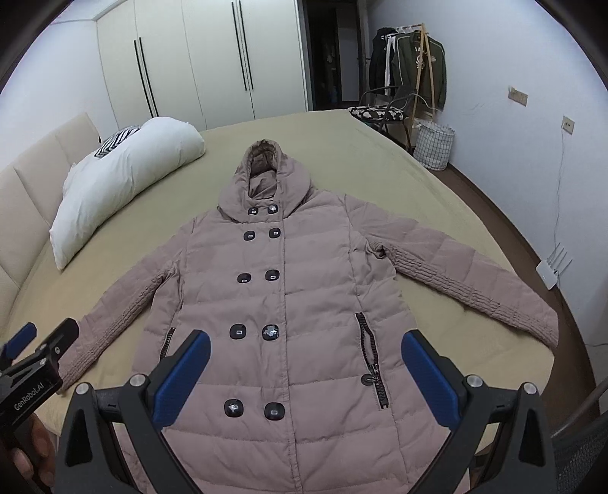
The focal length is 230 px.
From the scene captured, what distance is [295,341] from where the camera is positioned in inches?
12.55

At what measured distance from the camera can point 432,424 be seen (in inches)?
8.38

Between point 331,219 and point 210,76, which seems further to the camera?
point 210,76

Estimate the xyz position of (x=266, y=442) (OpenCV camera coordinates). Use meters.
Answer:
(-0.043, 0.207, 0.209)

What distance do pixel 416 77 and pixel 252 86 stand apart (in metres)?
1.526

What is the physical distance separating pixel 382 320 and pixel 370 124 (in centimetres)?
188.7

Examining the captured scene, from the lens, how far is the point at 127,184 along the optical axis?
28.30 inches

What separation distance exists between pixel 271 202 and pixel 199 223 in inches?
7.68

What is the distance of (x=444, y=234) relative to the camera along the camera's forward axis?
0.444 m

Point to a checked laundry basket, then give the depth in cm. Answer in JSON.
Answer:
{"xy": [434, 146], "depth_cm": 164.7}

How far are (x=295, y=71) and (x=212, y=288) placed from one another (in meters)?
2.150

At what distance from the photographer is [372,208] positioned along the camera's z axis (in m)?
0.527

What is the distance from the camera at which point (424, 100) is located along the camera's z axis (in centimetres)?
158.1

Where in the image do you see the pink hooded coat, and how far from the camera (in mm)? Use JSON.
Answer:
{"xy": [289, 304], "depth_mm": 364}

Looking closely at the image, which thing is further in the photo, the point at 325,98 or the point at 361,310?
the point at 325,98

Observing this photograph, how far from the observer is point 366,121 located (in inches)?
63.49

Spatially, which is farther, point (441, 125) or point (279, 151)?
point (441, 125)

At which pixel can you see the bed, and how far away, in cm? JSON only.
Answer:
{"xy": [380, 160], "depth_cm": 76.0}

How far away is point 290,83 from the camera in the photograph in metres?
1.681

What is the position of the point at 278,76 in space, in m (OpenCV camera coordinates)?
(-0.225, -1.686, 1.617)
